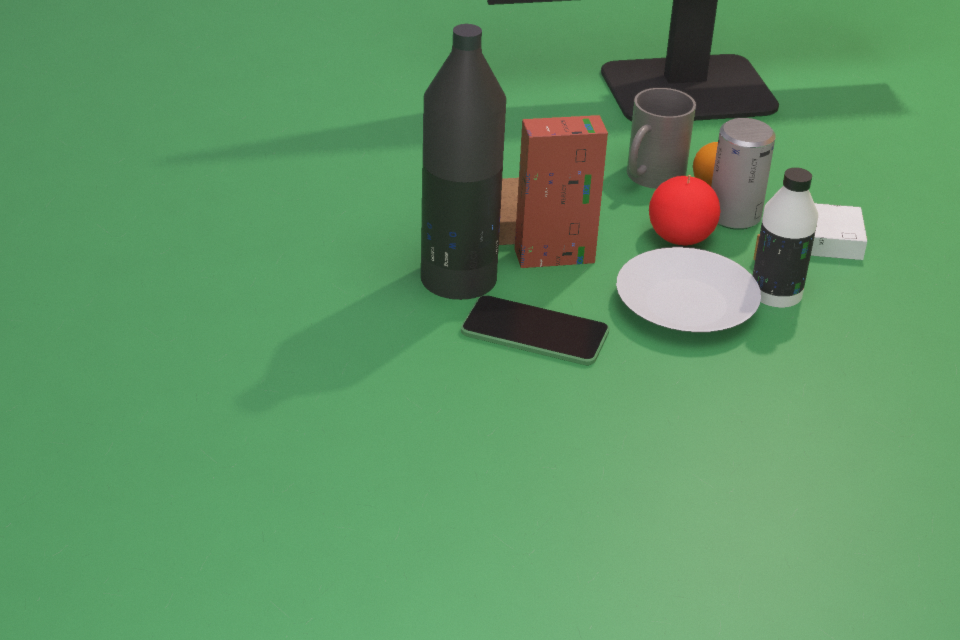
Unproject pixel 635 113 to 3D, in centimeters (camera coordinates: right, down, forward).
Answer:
(19.3, -25.6, 190.1)

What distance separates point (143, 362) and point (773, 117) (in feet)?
3.112

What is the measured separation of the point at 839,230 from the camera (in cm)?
182.1

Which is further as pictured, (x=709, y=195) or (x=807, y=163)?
(x=807, y=163)

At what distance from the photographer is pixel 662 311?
1718 millimetres

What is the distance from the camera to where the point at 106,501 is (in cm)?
144.9

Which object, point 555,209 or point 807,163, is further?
point 807,163

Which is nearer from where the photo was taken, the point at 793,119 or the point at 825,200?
the point at 825,200

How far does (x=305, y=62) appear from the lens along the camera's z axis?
217.1cm

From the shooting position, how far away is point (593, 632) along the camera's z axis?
134.1cm

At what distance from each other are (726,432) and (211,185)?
732 mm

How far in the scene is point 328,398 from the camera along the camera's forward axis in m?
1.582

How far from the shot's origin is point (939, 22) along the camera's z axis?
92.62 inches

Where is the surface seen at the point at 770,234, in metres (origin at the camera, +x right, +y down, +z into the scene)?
(0.321, -0.094, 1.694)

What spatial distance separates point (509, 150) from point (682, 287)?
1.177 feet

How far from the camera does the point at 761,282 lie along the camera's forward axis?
5.686 feet

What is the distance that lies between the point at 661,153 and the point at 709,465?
1.702ft
